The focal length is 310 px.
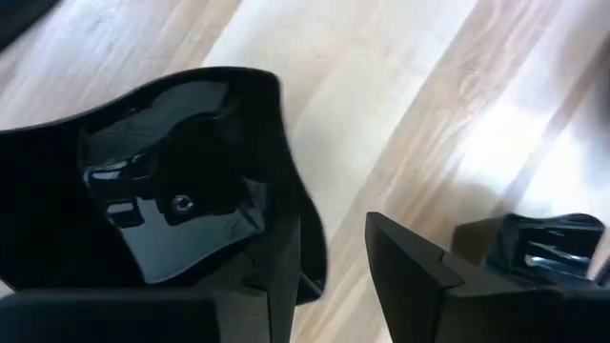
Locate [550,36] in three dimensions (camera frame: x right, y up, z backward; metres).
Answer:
(0.134, 0.076, -0.168)

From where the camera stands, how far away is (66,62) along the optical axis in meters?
0.099

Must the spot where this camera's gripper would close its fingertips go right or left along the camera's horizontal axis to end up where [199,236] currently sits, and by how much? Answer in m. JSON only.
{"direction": "left", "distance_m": 0.046}

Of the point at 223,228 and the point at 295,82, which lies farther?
the point at 295,82

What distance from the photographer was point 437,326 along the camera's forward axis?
0.060m

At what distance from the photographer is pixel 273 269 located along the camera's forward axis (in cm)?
6.6

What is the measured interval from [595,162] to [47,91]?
0.301m

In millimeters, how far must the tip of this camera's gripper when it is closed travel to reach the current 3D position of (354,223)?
43

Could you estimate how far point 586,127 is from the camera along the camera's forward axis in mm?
196

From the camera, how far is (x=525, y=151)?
181 millimetres

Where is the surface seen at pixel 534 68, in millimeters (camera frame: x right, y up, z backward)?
(126, 59, -169)

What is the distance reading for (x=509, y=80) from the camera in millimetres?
165

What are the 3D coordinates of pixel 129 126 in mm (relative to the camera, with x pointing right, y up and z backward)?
(-56, 15, -96)

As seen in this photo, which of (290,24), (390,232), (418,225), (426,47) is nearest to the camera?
(390,232)

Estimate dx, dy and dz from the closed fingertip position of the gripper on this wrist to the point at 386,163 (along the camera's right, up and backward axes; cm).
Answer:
(2.8, 2.4, -4.0)

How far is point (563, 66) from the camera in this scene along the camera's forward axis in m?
0.177

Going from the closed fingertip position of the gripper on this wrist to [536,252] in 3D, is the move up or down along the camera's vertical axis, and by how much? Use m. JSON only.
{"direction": "down", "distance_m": 0.021}

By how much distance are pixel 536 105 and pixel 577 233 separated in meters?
0.073

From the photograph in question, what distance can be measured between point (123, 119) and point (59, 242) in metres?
0.043

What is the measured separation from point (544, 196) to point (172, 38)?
228 millimetres

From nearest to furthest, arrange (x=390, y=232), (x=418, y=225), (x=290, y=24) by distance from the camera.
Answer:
(x=390, y=232)
(x=290, y=24)
(x=418, y=225)

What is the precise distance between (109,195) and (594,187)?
0.288 metres

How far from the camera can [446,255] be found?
7.3 cm

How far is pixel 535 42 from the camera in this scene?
166mm

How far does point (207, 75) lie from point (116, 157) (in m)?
0.038

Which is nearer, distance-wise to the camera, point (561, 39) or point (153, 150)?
point (153, 150)
